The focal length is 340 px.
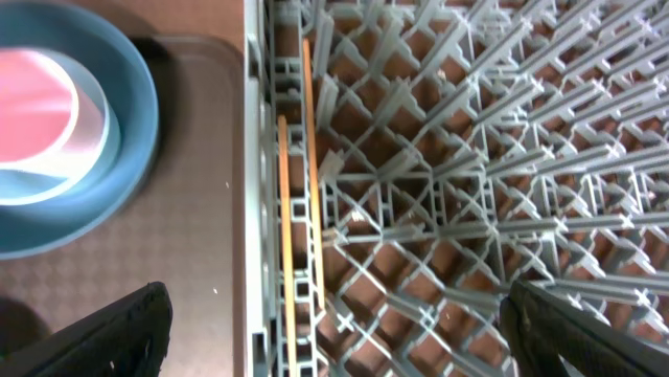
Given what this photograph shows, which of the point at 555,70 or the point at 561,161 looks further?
the point at 555,70

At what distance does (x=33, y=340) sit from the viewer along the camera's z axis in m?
0.267

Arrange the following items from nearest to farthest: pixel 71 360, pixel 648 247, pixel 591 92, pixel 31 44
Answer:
pixel 71 360, pixel 591 92, pixel 31 44, pixel 648 247

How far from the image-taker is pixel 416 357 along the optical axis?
0.292 meters

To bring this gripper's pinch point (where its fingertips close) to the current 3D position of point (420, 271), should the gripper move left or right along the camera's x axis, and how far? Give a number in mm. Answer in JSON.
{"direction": "right", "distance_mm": 78}

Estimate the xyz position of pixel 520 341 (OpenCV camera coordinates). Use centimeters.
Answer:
(4.6, 3.8, 8.3)

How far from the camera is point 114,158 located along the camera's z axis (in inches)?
11.57

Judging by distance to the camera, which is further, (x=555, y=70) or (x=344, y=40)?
(x=555, y=70)

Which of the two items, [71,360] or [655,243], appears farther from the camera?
[655,243]

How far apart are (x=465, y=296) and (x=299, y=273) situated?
0.133 m

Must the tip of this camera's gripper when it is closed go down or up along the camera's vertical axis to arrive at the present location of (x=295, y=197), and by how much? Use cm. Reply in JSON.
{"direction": "up", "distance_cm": 2.5}

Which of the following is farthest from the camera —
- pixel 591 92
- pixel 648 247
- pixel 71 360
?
pixel 648 247

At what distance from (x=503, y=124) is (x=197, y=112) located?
0.958 ft

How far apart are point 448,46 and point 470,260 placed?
0.186 meters

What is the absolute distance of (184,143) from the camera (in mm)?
308

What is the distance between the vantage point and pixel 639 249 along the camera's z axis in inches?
12.26

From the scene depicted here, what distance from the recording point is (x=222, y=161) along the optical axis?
0.309m

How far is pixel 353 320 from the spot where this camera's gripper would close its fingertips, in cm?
20.0

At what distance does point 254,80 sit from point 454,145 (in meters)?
0.197

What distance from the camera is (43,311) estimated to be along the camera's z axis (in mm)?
271

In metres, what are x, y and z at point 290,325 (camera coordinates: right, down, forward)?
(-0.033, 0.110, 0.270)

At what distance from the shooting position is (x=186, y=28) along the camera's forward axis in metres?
0.331

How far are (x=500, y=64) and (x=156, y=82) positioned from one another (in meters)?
0.339

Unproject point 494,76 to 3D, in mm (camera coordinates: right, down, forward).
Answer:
(163, -109, 337)

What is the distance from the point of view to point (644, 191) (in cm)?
33.1

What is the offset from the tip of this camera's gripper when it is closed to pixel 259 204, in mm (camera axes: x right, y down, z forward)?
(-44, -24, 117)

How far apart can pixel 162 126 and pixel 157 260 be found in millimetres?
120
